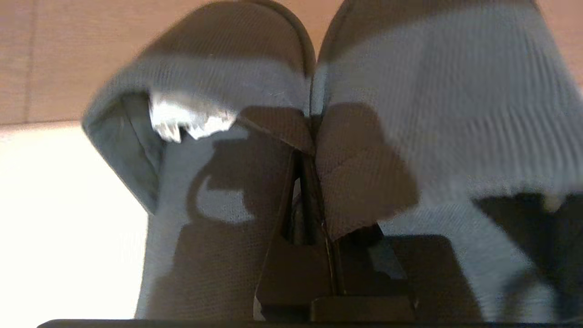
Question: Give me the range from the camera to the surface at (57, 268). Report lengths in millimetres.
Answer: Its depth is about 242 millimetres.

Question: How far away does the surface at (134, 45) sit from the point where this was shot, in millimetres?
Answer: Maybe 271 millimetres.

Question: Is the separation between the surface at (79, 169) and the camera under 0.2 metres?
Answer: no

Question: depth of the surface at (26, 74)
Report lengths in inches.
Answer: That's 10.3 inches.

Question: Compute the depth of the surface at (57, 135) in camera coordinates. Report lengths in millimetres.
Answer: Estimated at 253 millimetres.

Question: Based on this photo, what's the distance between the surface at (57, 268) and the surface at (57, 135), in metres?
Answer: About 0.111 metres.

